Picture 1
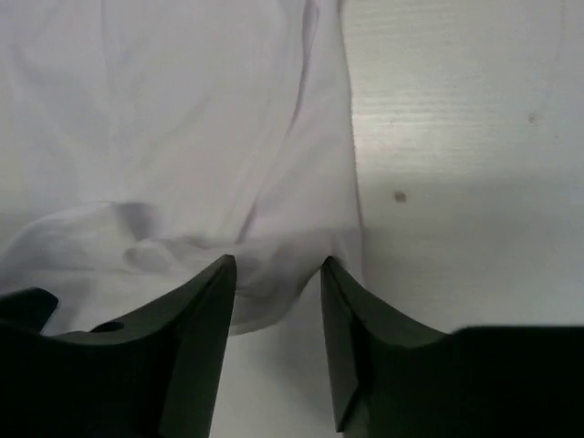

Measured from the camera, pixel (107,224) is 0.22 m away.
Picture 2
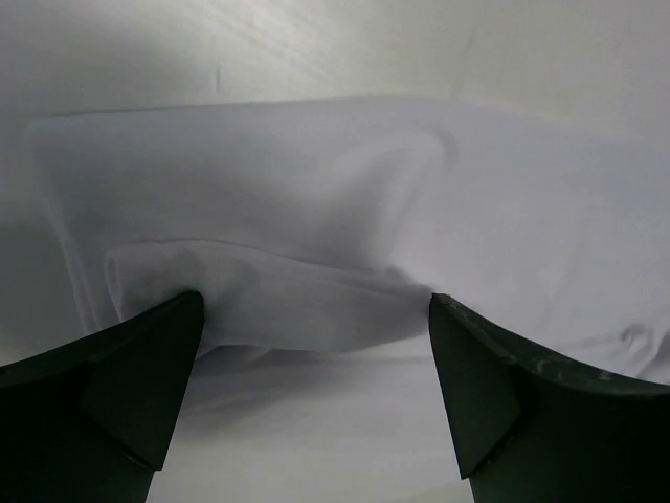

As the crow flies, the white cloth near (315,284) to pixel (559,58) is 0.13 m.
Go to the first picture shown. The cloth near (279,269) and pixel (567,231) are 0.15 m apart.
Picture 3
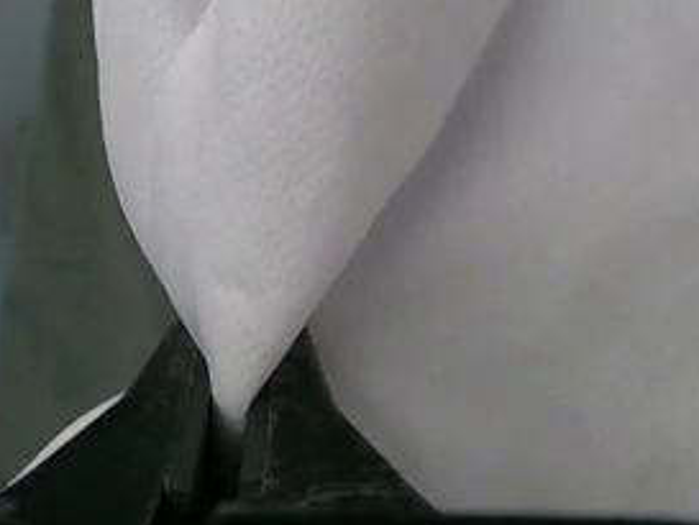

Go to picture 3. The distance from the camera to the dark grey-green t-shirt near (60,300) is 0.36 m.
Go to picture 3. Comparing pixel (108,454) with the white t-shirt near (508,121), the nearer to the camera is pixel (108,454).
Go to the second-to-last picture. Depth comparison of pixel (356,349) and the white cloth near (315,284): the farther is pixel (356,349).
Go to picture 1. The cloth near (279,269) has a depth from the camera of 0.20 m.
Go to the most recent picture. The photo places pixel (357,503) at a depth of 0.08 m.
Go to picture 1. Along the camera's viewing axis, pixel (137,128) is 0.22 m out.
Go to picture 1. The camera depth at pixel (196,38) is 0.21 m.
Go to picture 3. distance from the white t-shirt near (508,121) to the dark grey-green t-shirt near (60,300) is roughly 0.24 m
